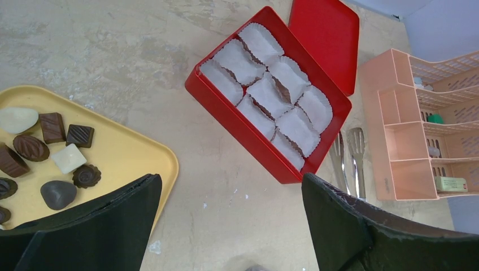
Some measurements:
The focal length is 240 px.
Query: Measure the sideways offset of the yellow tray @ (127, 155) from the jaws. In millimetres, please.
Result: 147 to the left
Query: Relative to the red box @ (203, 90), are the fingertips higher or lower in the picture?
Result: lower
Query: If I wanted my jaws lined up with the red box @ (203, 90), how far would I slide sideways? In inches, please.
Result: 2 to the left
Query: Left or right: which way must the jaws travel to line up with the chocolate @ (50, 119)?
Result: left
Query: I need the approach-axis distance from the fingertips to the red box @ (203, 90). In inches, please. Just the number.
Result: 8
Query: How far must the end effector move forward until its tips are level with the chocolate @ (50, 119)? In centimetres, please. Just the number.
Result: 12
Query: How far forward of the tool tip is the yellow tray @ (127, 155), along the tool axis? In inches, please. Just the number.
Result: 5
